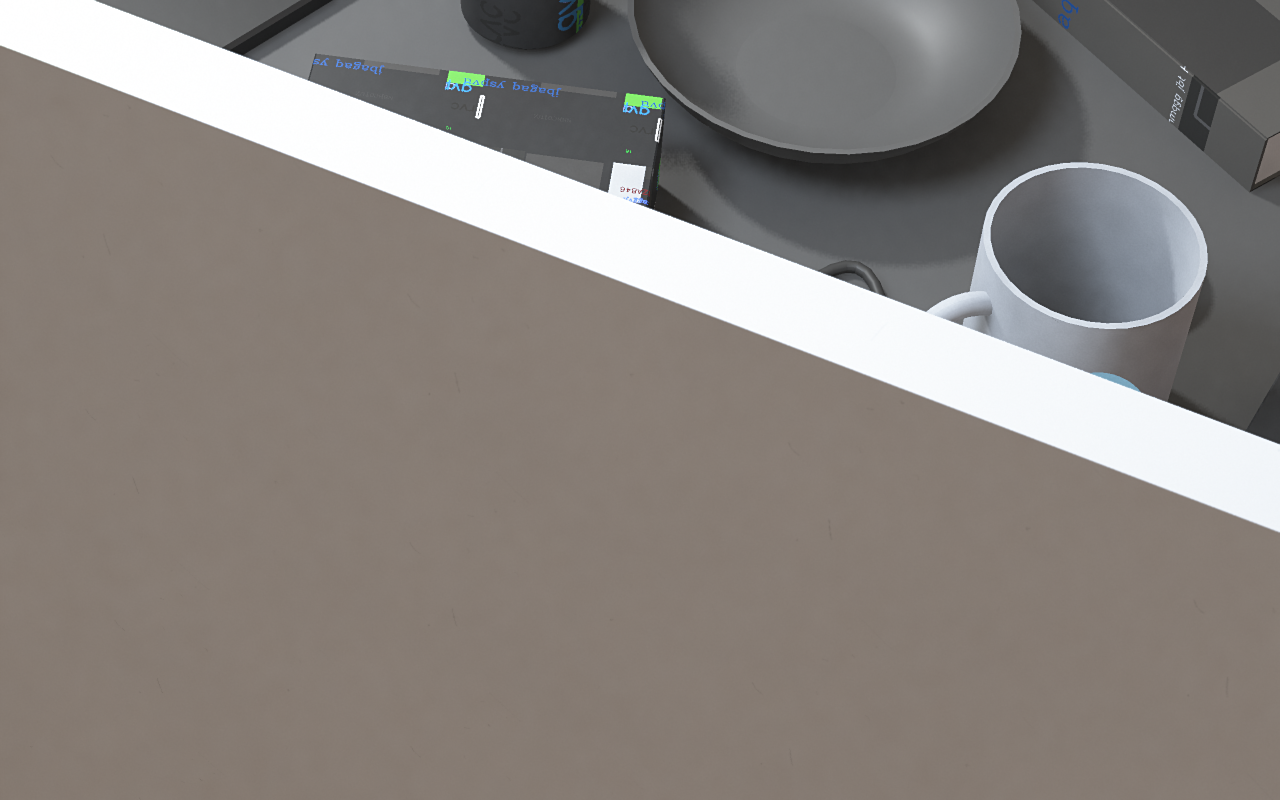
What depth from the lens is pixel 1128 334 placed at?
1192 millimetres

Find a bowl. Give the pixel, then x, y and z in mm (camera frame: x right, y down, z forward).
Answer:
[829,69], at (89, -156, 1420)

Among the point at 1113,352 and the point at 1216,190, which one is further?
the point at 1216,190

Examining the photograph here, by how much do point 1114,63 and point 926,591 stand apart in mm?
859

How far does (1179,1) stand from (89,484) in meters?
0.82

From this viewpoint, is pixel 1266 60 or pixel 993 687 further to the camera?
pixel 1266 60

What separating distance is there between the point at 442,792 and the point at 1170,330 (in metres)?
0.53

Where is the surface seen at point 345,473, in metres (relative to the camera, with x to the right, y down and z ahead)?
(-0.066, 0.016, 0.673)

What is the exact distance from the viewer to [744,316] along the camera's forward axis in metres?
0.58

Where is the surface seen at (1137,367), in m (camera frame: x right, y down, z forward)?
(0.200, -0.013, 1.212)

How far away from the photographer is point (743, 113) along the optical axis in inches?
55.02

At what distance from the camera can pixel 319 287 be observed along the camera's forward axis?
62.8cm

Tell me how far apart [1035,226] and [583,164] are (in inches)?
7.71

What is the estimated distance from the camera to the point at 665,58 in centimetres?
139.5

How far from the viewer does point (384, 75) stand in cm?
132.8

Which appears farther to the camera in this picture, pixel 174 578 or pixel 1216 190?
pixel 1216 190

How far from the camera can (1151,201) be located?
4.083 feet

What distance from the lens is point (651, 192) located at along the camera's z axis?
1.31 meters
